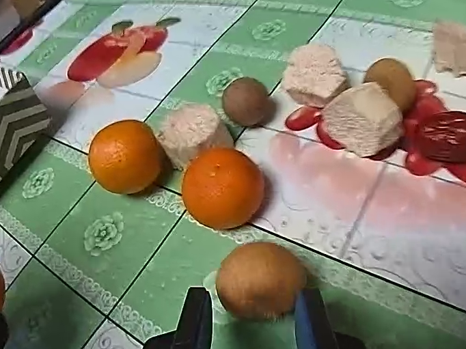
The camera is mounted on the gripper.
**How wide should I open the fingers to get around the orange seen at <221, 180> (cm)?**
3.0 cm

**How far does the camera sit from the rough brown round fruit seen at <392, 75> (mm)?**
161 mm

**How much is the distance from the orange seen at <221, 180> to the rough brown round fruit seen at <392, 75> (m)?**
0.082 m

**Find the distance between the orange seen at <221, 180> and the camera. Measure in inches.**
5.9 in

